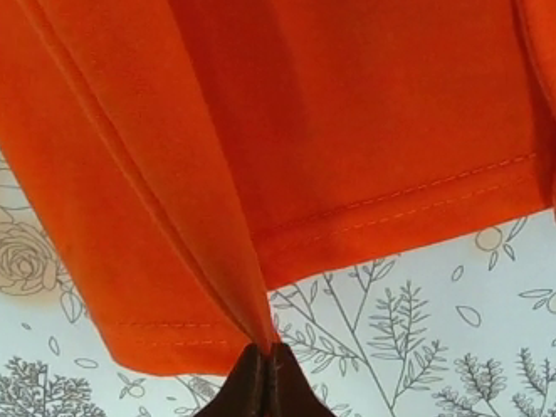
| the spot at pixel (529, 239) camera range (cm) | 19.6 |
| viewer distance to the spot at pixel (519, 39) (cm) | 16.3 |
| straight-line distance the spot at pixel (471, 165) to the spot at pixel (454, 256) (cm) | 3.2 |
